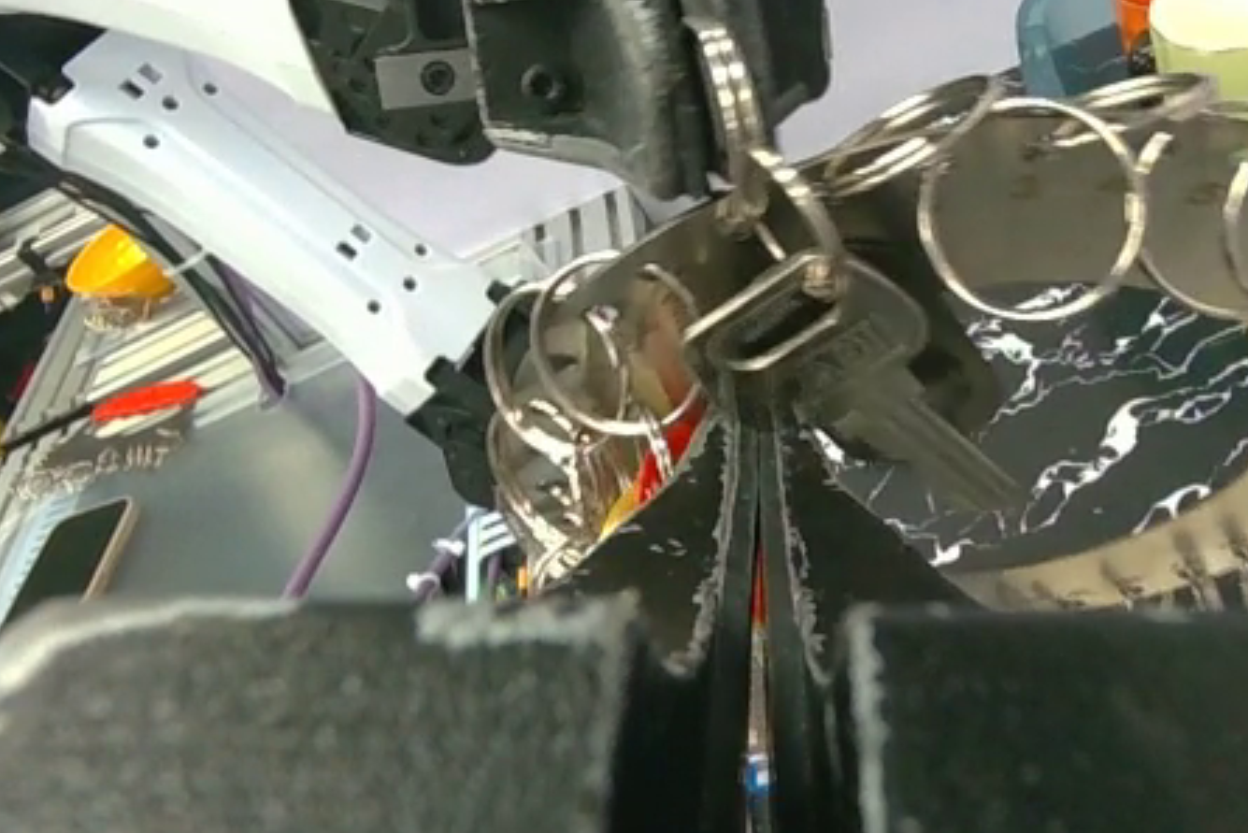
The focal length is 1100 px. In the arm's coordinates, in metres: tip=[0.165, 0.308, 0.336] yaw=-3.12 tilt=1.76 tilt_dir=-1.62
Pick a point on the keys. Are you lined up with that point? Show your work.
Keys: at (884, 391)
Where the gripper would land if it went straight down: (755, 418)
Offset right in the image ≈ 0.021 m
Offset up in the image ≈ -0.011 m, ignoring height (the point only appears above the landing spot because of the viewpoint)
Image right, in the arm's axes = (cos(yaw), sin(yaw)) = (cos(-3.12), sin(-3.12)) = (-1.000, -0.022)
Image up, in the arm's axes = (-sin(yaw), cos(yaw)) = (0.022, -1.000)
Move = offset right × image right + offset up × image up = 0.021 × (-1.000, -0.022) + (-0.011) × (0.022, -1.000) = (-0.021, 0.011) m
Target = tip + move = (0.165, 0.308) + (-0.021, 0.011) = (0.144, 0.319) m
Length of the move = √((-0.021)² + 0.011²) = 0.024 m
Lined up (within 0.02 m)? 0.024 ≥ 0.02, so no
